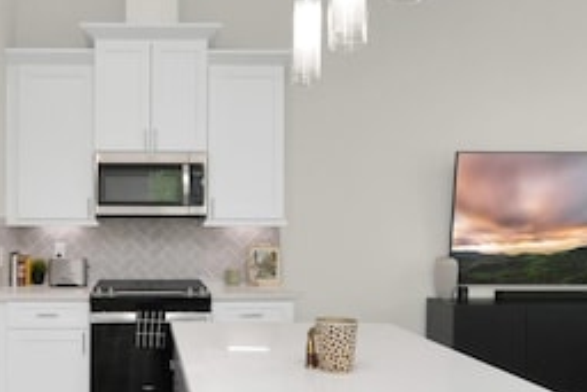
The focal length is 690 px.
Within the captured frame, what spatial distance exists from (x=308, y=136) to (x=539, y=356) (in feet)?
7.25

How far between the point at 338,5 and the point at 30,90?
10.6 feet

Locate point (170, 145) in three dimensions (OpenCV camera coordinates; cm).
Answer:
(-85, -34, 462)

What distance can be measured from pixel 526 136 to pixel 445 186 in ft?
2.36

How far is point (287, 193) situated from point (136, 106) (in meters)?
1.33

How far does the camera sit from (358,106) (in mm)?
5402

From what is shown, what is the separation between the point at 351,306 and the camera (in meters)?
5.30

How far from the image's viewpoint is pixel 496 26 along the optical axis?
5.66 metres

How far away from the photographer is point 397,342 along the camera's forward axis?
2.73 m

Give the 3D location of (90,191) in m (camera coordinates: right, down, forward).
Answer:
(-1.41, -0.03, 4.60)

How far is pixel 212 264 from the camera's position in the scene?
4999 mm

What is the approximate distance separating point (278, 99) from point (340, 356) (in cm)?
299

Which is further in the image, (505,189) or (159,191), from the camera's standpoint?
(505,189)

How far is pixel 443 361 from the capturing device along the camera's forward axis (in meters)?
2.38

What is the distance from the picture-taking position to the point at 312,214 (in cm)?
529

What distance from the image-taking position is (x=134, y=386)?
13.8 ft

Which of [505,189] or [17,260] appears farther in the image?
[505,189]

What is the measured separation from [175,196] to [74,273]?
924mm

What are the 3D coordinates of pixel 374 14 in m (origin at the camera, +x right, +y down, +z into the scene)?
(0.56, -1.34, 5.41)

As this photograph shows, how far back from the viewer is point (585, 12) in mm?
5805
